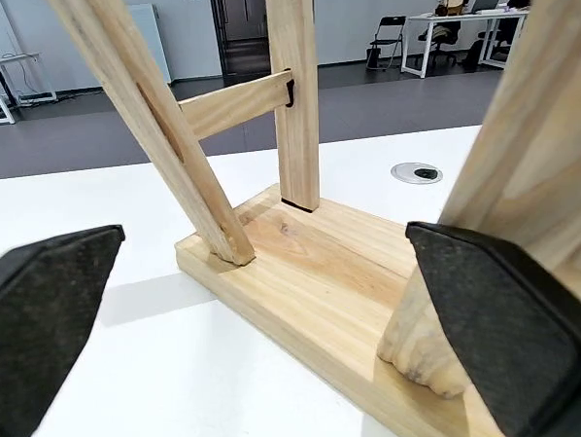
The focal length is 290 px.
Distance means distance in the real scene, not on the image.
For the log: distance between point (x=553, y=164) and point (x=515, y=143)? 0.3 inches
For the log: distance between point (x=492, y=120) and point (x=504, y=154)? 0.3 inches
For the log: distance between point (x=253, y=286) and point (x=567, y=99)? 7.1 inches
I want to know how far point (x=515, y=143) is from the camera. 2.5 inches
What's nearer the camera in this picture, point (x=253, y=286) or point (x=504, y=154)? point (x=504, y=154)
How far does point (x=253, y=313) lie from the point of view of this shot? 7.9 inches
How far away does point (x=567, y=99) sit from the point where this was shot? 2.2 inches
